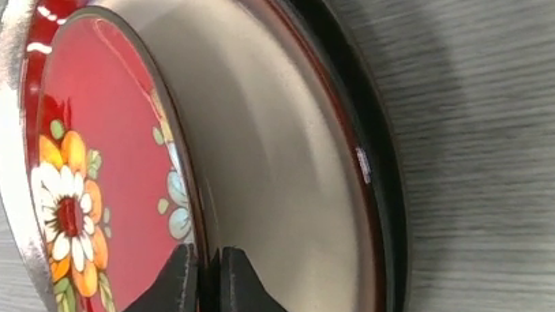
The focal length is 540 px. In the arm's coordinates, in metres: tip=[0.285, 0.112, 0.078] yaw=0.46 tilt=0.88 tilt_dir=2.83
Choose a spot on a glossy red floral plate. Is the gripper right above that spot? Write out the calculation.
Glossy red floral plate: at (141, 22)
Spot straight below the gripper: (241, 244)
Error right in the picture ≈ -0.053 m
Error up in the picture ≈ 0.063 m
Picture right, in the arm's axes = (cos(yaw), sin(yaw)) = (cos(0.46), sin(0.46)) = (0.896, 0.444)
Picture up, in the arm's axes = (-sin(yaw), cos(yaw)) = (-0.444, 0.896)
Move = error right * picture right + error up * picture up = -0.053 * (0.896, 0.444) + 0.063 * (-0.444, 0.896) = (-0.075, 0.033) m
Goal = tip + move = (0.285, 0.112) + (-0.075, 0.033) = (0.210, 0.145) m
Length of the move = sqrt((-0.075)^2 + 0.033^2) = 0.082 m
Lined up (within 0.02 m)? 0.082 >= 0.02, so no
